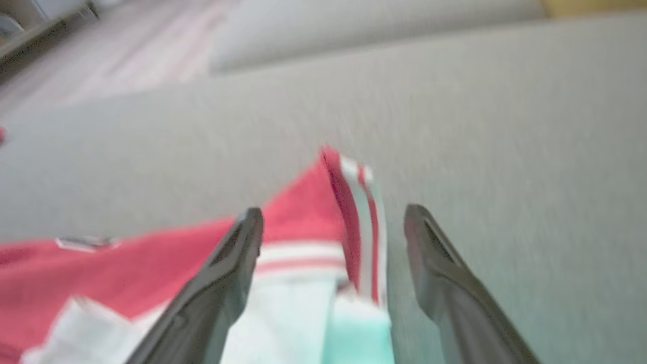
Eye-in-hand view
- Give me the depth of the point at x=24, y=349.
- ~7.0 in
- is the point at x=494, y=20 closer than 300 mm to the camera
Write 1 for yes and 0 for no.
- 0
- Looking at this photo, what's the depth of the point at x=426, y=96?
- ~10.9 in
